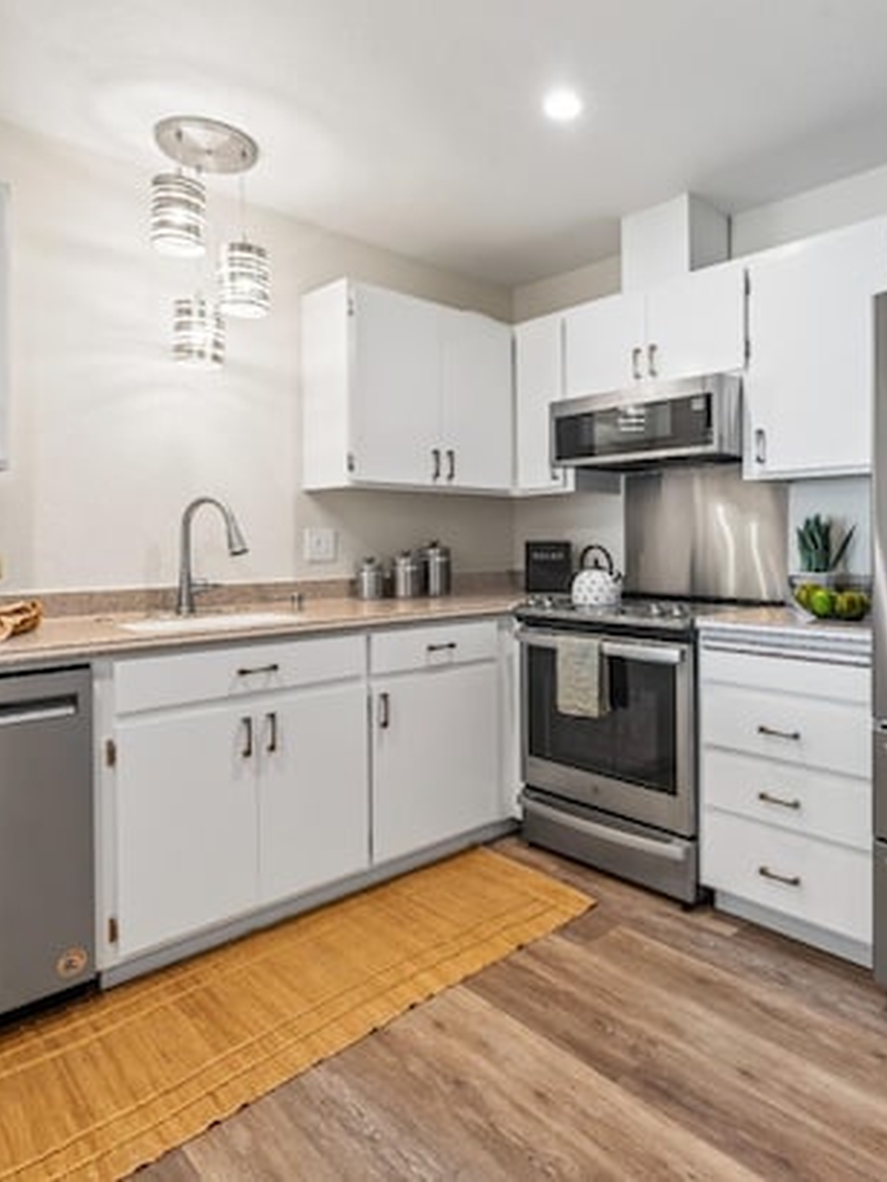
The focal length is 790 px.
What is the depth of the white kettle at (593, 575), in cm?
306.5
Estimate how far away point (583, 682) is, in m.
2.75
